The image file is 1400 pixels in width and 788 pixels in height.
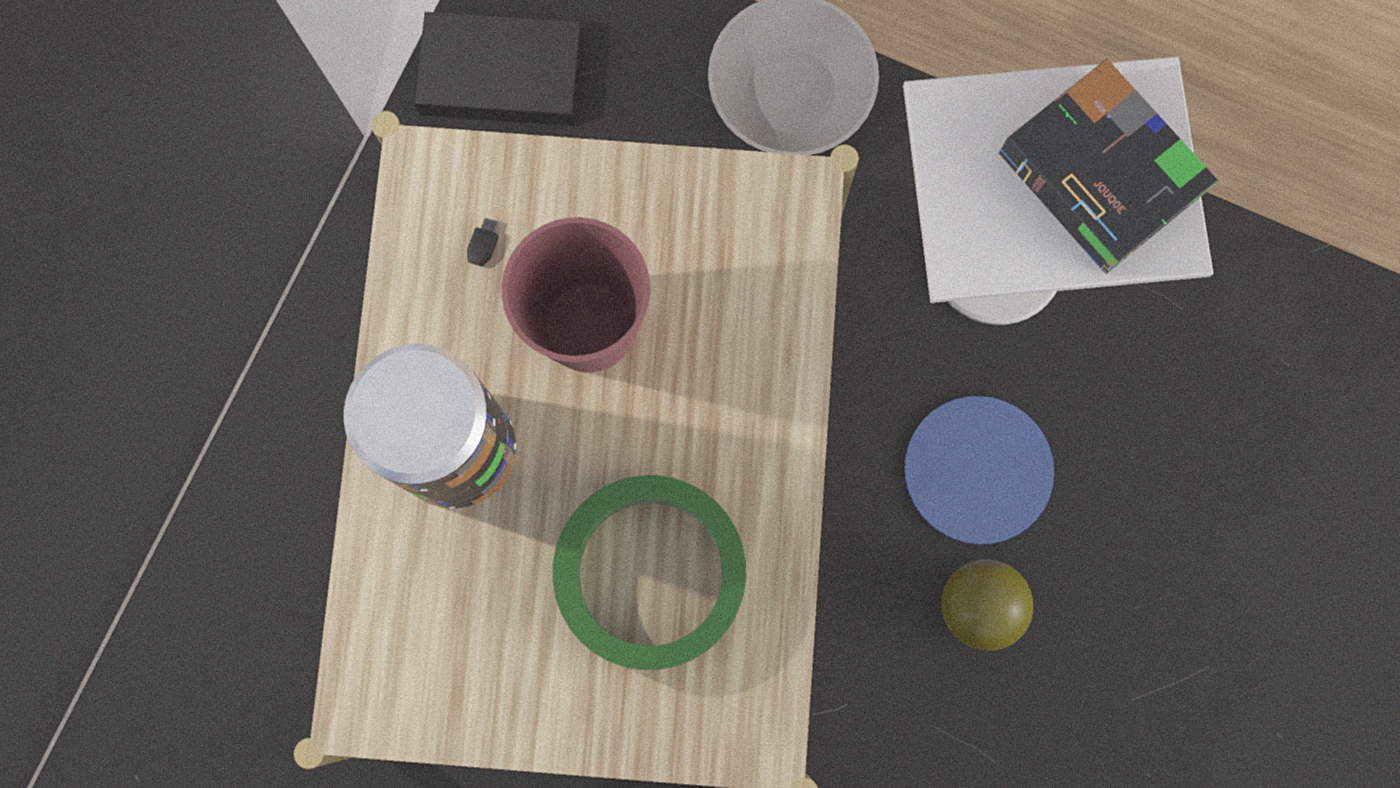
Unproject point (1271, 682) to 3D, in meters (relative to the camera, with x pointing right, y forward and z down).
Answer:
(0.367, 0.966, 0.185)

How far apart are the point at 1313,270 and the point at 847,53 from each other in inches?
13.64

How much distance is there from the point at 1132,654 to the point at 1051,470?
12.8cm

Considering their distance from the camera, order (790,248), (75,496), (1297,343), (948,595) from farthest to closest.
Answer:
(75,496) > (1297,343) > (948,595) > (790,248)

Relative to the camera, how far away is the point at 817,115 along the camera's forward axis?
1030 millimetres

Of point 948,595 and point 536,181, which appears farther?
point 948,595

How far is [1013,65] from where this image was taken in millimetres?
1415

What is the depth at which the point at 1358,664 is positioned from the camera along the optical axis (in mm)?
967

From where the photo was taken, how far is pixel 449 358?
0.70 meters

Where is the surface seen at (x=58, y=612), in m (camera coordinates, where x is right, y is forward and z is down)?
(-0.733, 1.720, 0.250)

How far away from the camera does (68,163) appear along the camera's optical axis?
4.393 ft

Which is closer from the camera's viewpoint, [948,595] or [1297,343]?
[948,595]

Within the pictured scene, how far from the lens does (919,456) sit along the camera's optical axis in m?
0.99

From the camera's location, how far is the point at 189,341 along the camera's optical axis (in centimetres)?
174.6

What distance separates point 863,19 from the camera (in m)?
1.46

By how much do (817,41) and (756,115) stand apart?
66mm

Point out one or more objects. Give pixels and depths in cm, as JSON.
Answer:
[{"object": "box", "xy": [499, 68], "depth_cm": 101.5}, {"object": "cup", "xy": [577, 292], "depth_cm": 82.7}]

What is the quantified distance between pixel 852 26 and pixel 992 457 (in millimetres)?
303
